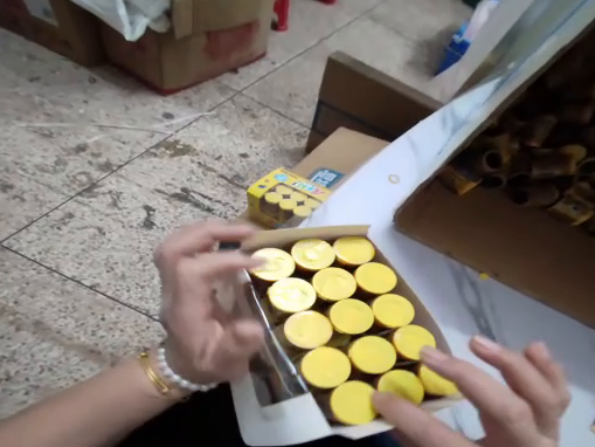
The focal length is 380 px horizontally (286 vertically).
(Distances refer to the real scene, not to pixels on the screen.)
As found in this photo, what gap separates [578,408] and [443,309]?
18.5 centimetres

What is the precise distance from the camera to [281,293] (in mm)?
244

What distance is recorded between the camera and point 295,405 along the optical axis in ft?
0.657

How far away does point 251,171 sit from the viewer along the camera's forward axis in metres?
1.310

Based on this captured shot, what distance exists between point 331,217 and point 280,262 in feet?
0.495

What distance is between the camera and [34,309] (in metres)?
0.925

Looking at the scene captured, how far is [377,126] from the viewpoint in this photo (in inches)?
43.69

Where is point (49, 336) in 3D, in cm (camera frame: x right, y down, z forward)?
(-61.4, 37.1, 89.6)

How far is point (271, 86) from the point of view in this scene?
158.4cm

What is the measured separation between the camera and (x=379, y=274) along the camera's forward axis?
0.873 feet

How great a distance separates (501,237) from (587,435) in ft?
0.932

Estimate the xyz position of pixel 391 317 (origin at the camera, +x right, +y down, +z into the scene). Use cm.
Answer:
(6.5, 8.6, 24.8)

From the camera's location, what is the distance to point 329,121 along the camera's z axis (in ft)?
3.864

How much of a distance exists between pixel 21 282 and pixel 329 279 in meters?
1.025

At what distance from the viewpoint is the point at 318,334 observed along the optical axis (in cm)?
22.7

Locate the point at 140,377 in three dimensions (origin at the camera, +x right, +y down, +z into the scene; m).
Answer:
(-0.114, 0.146, 0.250)

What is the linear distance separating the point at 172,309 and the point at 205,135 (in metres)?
1.248

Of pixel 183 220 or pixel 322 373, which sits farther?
pixel 183 220

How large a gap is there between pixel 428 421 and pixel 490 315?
23.9 cm
